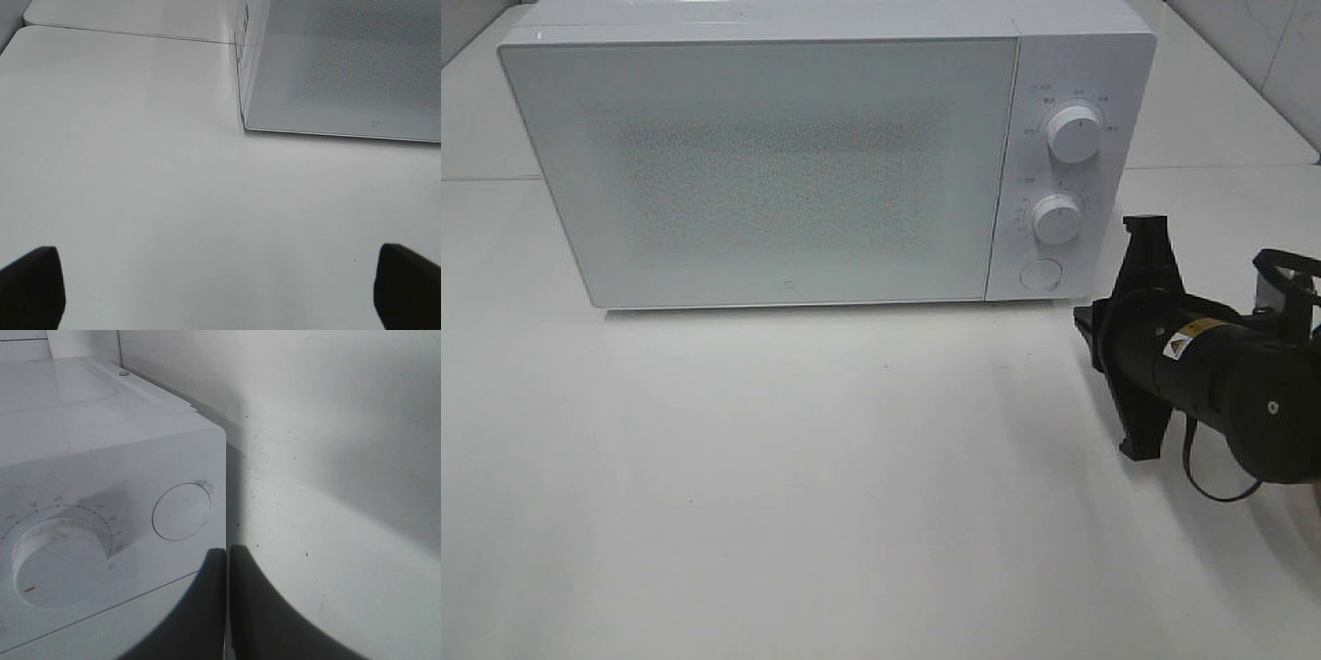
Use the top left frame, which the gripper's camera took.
how far left or right do the fingers have to go to be in line with the microwave at (356, 70)
I need it in meters. Answer: It comes to 0.167 m right.
depth from camera for the microwave at (356, 70)
I need it in meters. Answer: Maybe 0.467 m.
